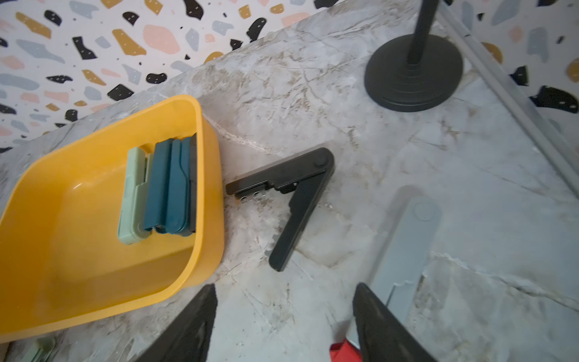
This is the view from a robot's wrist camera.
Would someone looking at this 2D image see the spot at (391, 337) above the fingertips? nope
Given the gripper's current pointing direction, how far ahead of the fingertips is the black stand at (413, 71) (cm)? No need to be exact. 22
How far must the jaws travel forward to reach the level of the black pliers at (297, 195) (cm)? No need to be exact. 14
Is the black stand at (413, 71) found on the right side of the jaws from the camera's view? yep
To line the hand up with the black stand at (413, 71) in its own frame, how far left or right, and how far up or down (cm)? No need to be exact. right by 16 / up by 9
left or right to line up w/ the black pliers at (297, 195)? right
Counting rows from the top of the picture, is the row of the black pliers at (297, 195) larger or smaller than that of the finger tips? smaller
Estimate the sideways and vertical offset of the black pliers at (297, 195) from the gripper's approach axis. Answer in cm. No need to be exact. right by 1 / down by 3
